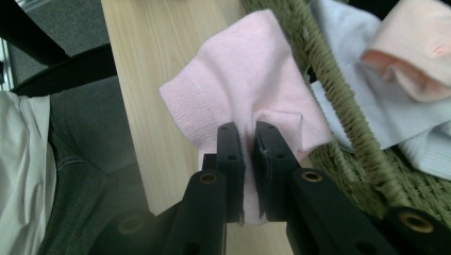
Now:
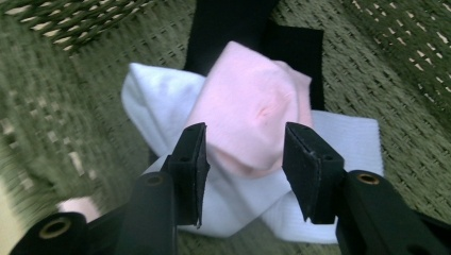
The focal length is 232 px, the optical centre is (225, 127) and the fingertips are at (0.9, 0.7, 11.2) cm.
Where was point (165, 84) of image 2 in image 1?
[343, 17]
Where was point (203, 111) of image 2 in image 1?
[393, 35]
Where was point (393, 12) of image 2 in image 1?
out of view
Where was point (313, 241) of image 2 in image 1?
[447, 177]
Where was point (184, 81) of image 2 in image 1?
[360, 18]
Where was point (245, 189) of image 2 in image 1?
[397, 115]
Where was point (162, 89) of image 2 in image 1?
[339, 21]
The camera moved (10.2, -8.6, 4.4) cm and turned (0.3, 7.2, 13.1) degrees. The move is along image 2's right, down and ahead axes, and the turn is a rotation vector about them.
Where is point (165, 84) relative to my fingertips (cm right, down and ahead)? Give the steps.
In image 1: (343, 17)
Lens distortion: small
Without the rotation = (343, 17) rotated by (-0.3, -7.2, -13.1) degrees = (282, 4)
Shift in x = 282 − 165 = 117 px
Pixels from centre = 282 − 225 = 57 px
Depth = (focal length × move right − pixels from centre × move ahead) / shift = (232 × 10.2 − 57 × 4.4) / 117 = (2366.4 − 250.8) / 117 = 2115.6 / 117 = 18.1 cm
Right of the camera = (x − centre x) × depth / focal length = (165 − 225) × 18.1 / 232 = -4.7 cm
Down from the camera = (y − centre y) × depth / focal length = (84 − 127) × 18.1 / 232 = -3.4 cm
From the fingertips = (right, down, depth) − fingertips = (-4.7, -3.4, 18.1) − (0.9, 0.7, 11.2) = (-5.6, -4.1, 6.9) cm
Would the fingertips close on that exact spot? no
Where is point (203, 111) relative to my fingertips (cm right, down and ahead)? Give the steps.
In image 1: (393, 35)
Lens distortion: small
Without the rotation = (393, 35) rotated by (-0.3, -7.2, -13.1) degrees = (330, 13)
Shift in x = 330 − 203 = 127 px
Pixels from centre = 330 − 225 = 105 px
Depth = (focal length × move right − pixels from centre × move ahead) / shift = (232 × 10.2 − 105 × 4.4) / 127 = (2366.4 − 462) / 127 = 1904.4 / 127 = 15.0 cm
Right of the camera = (x − centre x) × depth / focal length = (203 − 225) × 15.0 / 232 = -1.4 cm
Down from the camera = (y − centre y) × depth / focal length = (111 − 127) × 15.0 / 232 = -1.0 cm
From the fingertips = (right, down, depth) − fingertips = (-1.4, -1.0, 15.0) − (0.9, 0.7, 11.2) = (-2.3, -1.7, 3.8) cm
Would the fingertips close on that exact spot? no
